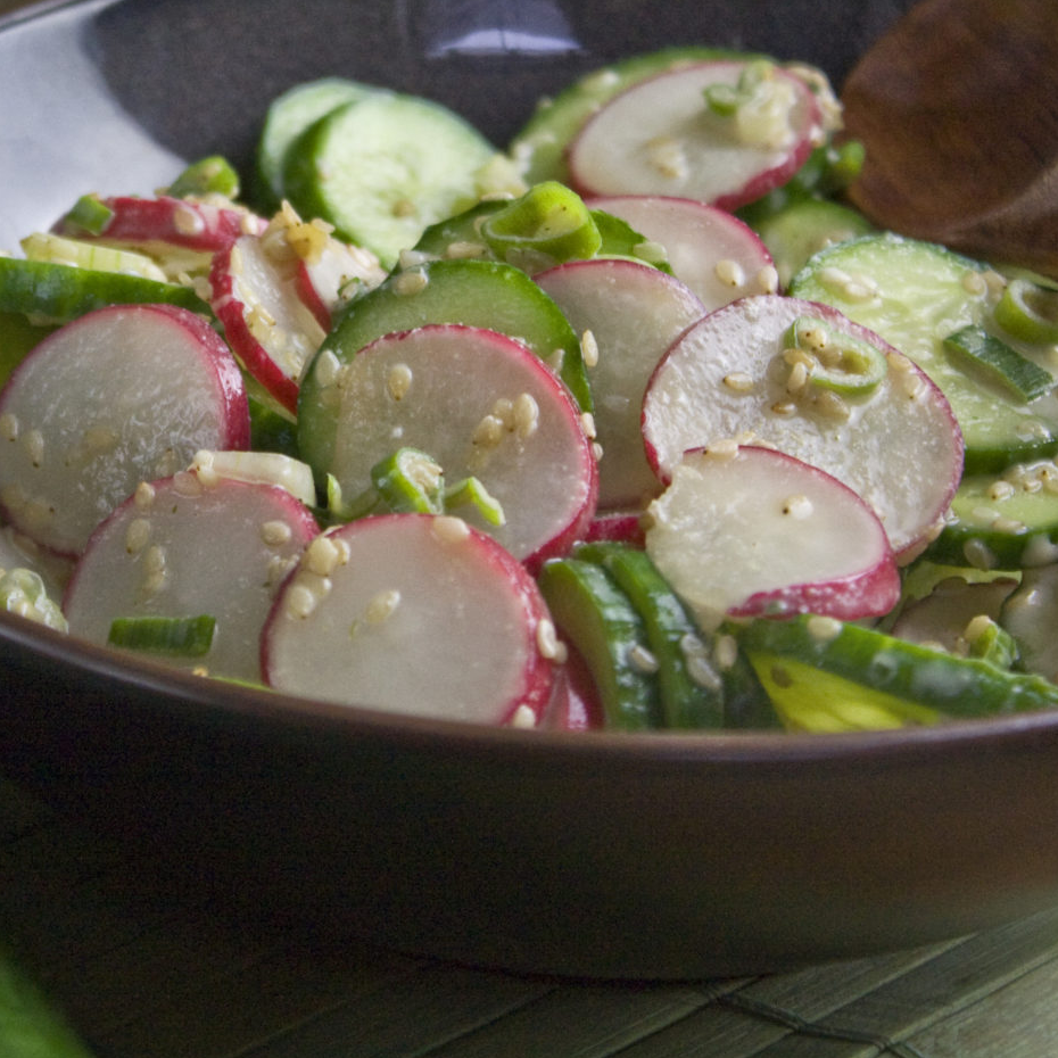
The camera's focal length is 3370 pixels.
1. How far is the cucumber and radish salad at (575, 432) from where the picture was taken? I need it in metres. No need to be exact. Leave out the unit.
0.36
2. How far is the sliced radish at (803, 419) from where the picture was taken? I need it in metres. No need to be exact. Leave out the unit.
0.37
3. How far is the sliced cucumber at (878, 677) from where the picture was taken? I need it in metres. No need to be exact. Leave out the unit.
0.32
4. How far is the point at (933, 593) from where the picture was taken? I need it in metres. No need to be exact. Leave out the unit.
0.37
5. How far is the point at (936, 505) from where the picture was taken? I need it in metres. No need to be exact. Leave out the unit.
0.37
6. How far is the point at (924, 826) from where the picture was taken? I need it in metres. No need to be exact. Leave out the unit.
0.31
